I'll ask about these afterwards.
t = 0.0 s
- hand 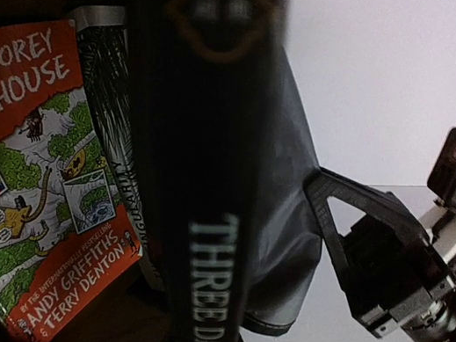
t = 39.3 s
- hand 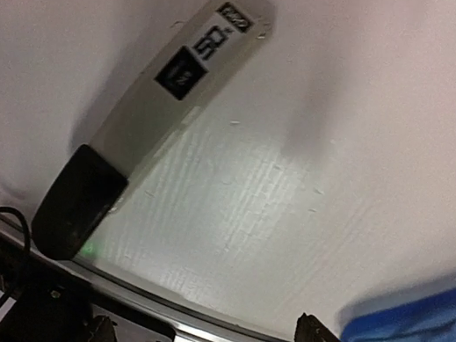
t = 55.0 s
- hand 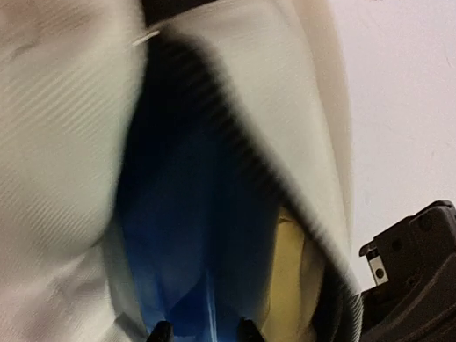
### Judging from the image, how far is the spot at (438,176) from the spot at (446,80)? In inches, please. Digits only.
7.2

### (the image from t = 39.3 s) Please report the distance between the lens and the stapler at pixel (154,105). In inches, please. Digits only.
4.2

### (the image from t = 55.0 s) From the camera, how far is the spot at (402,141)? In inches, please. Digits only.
19.6

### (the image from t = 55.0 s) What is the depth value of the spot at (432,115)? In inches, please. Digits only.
18.3

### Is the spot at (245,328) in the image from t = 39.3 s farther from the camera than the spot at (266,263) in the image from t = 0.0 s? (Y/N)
Y.

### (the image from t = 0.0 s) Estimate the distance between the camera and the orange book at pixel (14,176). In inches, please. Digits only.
5.8

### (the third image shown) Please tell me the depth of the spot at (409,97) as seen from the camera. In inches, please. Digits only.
18.6

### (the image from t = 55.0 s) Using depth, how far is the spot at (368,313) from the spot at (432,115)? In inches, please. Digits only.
19.1

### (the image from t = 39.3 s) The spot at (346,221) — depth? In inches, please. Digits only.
6.7

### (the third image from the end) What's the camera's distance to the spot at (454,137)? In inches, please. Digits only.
6.6

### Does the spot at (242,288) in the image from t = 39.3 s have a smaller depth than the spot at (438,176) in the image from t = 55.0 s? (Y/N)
Y.

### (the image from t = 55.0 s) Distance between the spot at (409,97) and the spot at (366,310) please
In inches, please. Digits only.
18.7

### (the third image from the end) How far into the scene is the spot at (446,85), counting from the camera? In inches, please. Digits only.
18.4

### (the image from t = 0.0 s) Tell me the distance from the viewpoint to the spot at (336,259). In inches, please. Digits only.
7.0

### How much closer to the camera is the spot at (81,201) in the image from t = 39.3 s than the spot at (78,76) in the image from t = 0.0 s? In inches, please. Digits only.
3.1

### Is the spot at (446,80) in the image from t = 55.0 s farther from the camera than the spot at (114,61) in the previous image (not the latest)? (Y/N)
Y.

